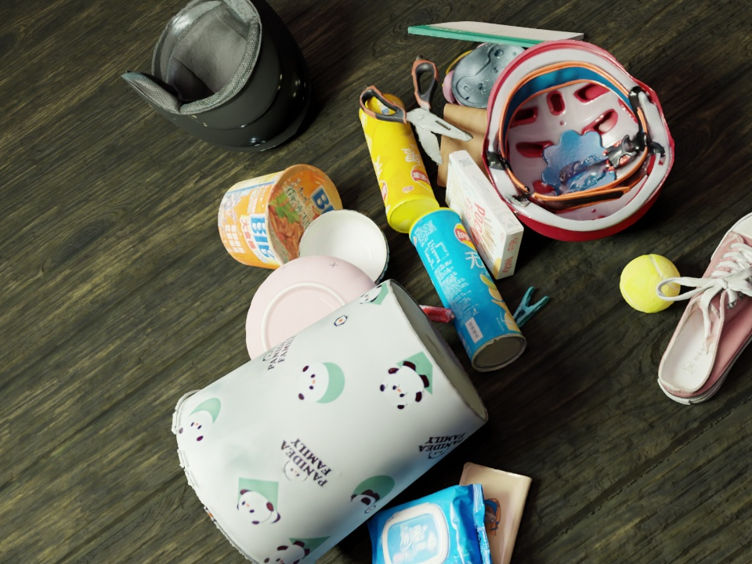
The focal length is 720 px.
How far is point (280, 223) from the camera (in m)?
0.934
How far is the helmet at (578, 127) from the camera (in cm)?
86.2
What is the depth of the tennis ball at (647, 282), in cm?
80.3
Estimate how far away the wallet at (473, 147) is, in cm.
97.0
